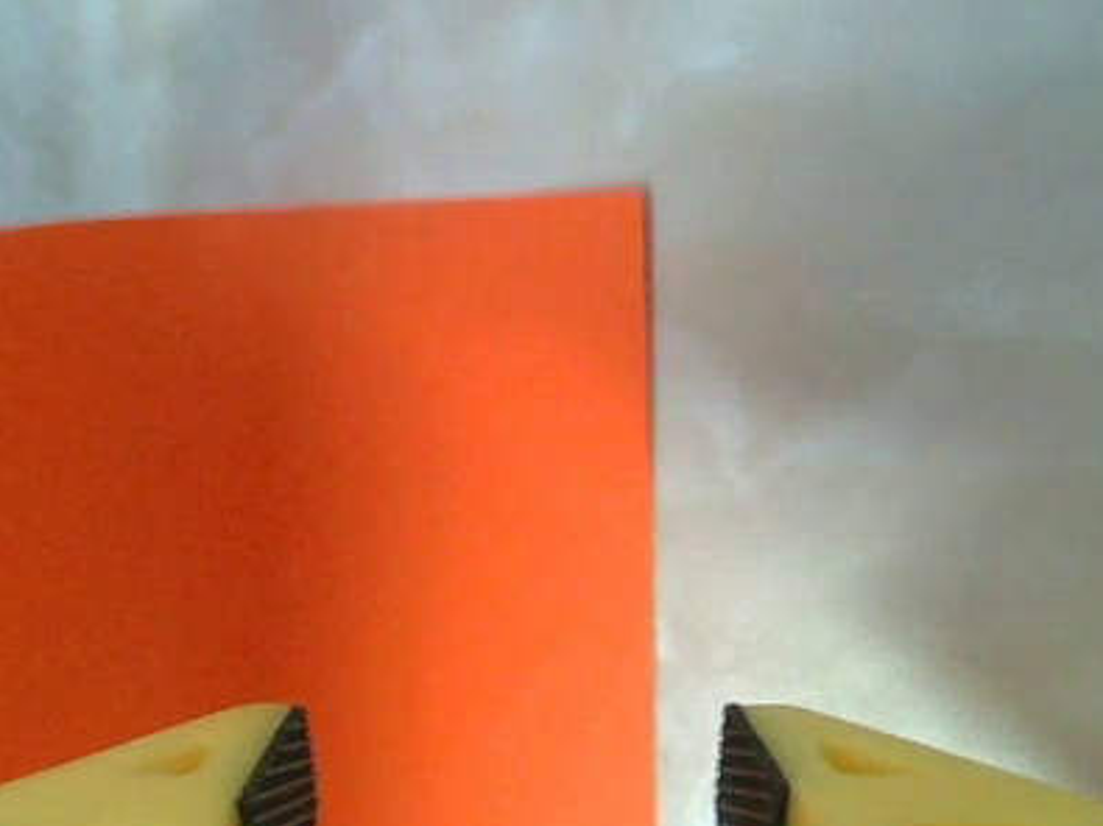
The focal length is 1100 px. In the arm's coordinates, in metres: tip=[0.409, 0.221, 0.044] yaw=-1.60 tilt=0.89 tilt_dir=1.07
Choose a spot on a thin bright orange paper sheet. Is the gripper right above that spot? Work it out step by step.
Thin bright orange paper sheet: pixel (428, 403)
Spot straight below the gripper: (745, 660)
Gap right in the picture ≈ -0.048 m
Gap up in the picture ≈ 0.023 m
Picture right, in the arm's axes = (cos(yaw), sin(yaw)) = (cos(-1.60), sin(-1.60)) = (-0.029, -1.000)
Picture up, in the arm's axes = (-sin(yaw), cos(yaw)) = (1.000, -0.029)
Move = gap right × picture right + gap up × picture up = -0.048 × (-0.029, -1.000) + 0.023 × (1.000, -0.029) = (0.024, 0.047) m
New position = tip + move = (0.409, 0.221) + (0.024, 0.047) = (0.433, 0.268) m
Distance to move = √(0.024² + 0.047²) = 0.053 m
Lined up (within 0.02 m)? 0.053 ≥ 0.02, so no
